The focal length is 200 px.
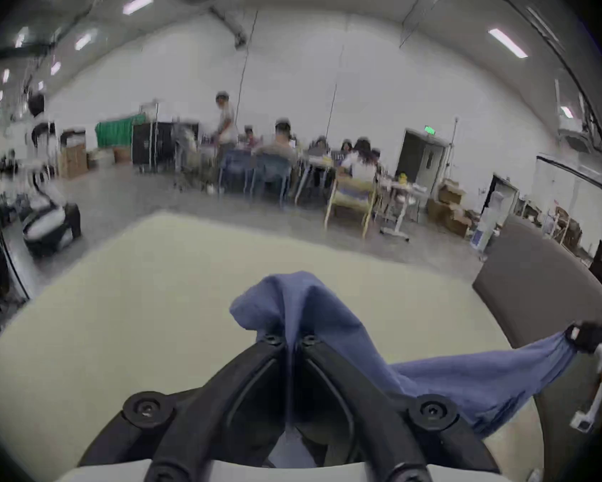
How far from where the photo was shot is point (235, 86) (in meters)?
4.463

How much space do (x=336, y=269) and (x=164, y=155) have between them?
5149 mm

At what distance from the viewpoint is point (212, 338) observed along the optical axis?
0.451 meters

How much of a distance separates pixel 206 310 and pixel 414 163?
6.803 m

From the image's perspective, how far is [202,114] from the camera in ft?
15.946

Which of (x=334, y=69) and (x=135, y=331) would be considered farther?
(x=334, y=69)

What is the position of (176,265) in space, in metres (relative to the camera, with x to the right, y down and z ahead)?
(-0.465, 0.094, 0.663)

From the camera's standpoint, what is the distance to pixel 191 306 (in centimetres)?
52.5

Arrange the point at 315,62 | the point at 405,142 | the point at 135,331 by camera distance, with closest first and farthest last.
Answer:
the point at 135,331, the point at 315,62, the point at 405,142

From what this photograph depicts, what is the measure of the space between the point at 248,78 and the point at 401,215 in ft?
17.440

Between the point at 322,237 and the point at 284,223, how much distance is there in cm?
50.5

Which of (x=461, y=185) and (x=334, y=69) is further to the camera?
(x=461, y=185)

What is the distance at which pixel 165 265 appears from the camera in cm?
64.9

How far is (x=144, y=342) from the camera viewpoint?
14.48 inches

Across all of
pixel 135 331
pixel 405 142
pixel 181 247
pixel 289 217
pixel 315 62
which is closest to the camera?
pixel 135 331

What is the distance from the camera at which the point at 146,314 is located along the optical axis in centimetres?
44.2

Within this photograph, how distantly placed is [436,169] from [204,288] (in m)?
6.811

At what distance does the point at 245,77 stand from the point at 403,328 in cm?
640.5

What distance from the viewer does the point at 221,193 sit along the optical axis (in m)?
3.096

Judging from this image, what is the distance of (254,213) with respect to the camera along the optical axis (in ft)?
8.472

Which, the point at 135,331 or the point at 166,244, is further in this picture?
the point at 166,244

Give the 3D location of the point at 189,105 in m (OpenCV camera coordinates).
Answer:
(-3.394, -4.198, 4.732)

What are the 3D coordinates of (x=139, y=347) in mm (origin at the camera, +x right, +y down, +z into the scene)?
(-397, 267, 349)
